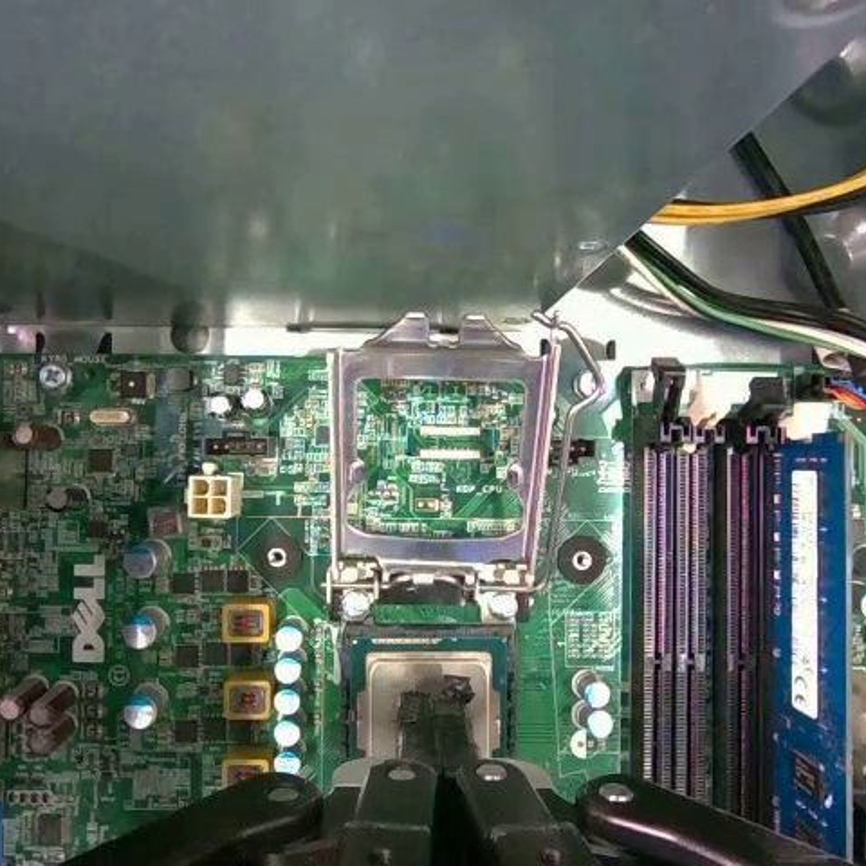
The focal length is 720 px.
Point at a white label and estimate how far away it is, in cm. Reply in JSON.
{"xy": [807, 500], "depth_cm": 15.7}
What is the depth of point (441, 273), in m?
0.13
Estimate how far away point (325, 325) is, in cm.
18.4
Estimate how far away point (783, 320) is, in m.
0.17
